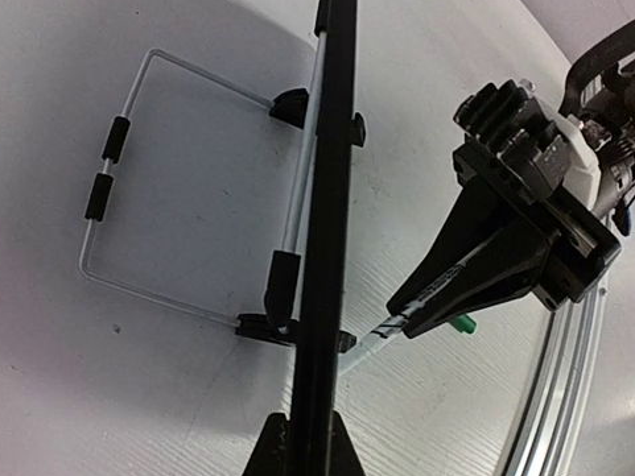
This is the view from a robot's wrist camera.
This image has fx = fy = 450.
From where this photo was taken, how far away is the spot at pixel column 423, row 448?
I'd say 30.9 cm.
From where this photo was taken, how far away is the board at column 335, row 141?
I'd say 7.7 cm.
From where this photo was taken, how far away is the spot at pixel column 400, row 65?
I'd say 40.8 cm.
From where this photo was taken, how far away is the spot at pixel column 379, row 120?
I'd say 37.0 cm.
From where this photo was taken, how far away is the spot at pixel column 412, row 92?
I'd say 40.5 cm.
